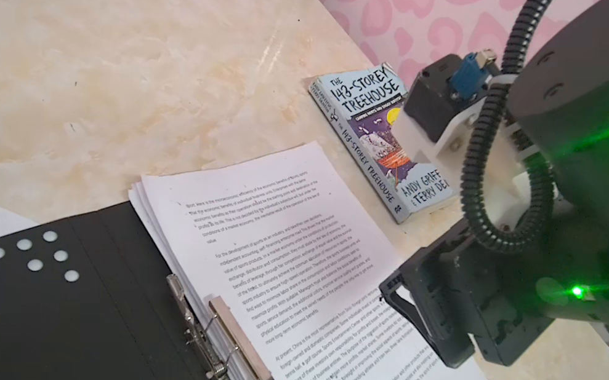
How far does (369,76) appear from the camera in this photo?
0.560 m

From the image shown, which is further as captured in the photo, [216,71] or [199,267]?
[216,71]

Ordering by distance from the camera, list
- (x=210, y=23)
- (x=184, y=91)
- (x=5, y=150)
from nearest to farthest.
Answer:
1. (x=5, y=150)
2. (x=184, y=91)
3. (x=210, y=23)

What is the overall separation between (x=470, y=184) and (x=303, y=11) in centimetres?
53.5

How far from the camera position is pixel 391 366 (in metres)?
0.334

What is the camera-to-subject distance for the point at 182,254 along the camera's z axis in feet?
0.980

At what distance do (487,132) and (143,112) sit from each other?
0.969 ft

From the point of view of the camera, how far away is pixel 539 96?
0.468ft

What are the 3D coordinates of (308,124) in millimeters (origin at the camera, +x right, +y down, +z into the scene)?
(3, -67, 484)

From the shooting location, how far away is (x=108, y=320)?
0.250 metres

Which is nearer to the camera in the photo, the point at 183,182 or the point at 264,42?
the point at 183,182

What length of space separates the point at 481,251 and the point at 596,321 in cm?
5.6

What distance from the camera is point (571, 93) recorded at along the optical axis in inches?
5.09

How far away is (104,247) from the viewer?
0.913ft

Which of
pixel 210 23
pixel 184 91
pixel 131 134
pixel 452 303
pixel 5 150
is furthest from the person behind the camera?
pixel 210 23

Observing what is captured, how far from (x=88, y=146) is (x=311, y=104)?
10.32 inches

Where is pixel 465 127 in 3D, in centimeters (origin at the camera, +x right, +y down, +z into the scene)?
(8.6, -3.0, 22.9)

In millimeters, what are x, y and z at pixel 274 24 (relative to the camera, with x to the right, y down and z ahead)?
(-42, -204, 583)

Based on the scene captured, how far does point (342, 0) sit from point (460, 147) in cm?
58.0

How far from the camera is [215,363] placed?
0.264 meters

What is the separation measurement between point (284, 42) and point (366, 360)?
39.9 cm

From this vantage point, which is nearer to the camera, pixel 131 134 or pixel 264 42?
pixel 131 134

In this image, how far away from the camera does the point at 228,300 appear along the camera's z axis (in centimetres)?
29.3
